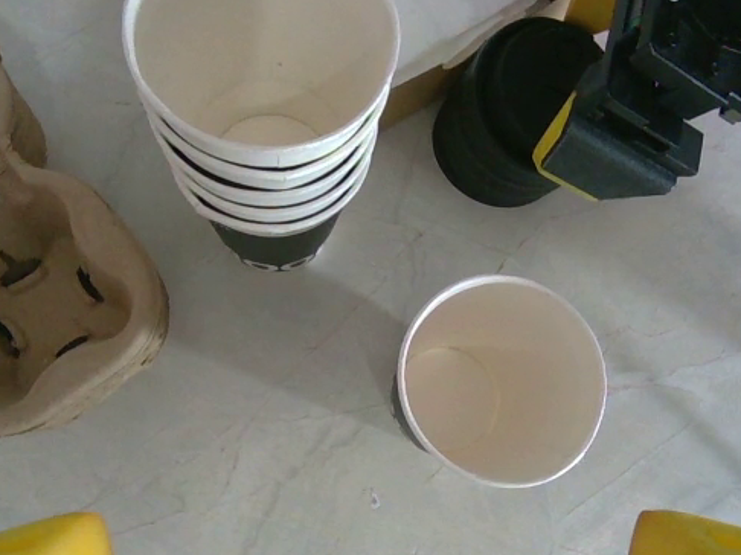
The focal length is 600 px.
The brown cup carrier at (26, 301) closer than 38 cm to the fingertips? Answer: yes
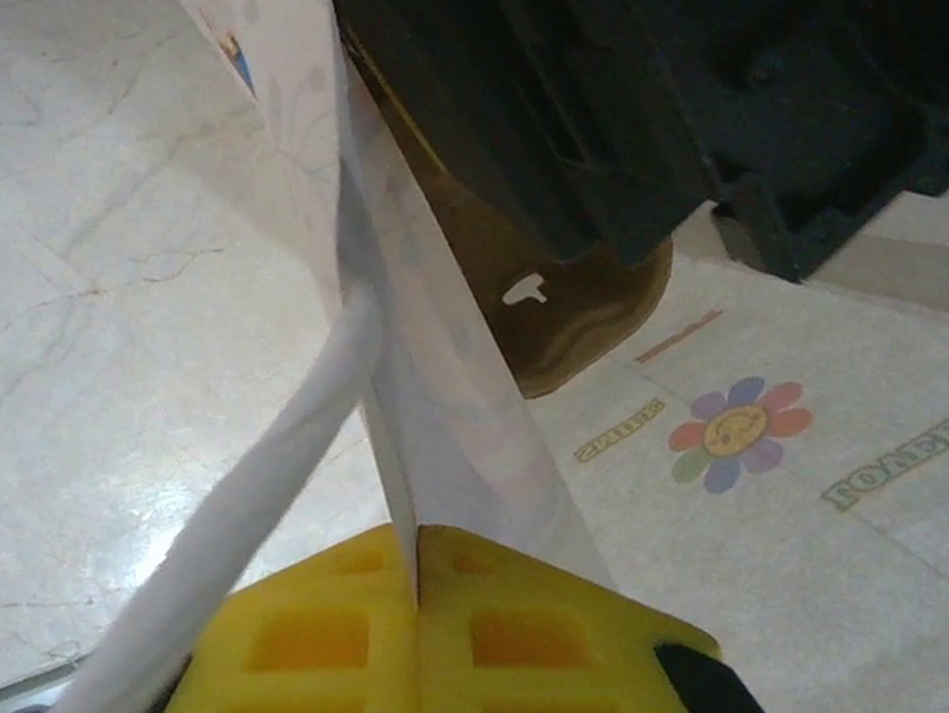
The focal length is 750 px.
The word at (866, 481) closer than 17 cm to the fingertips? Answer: yes
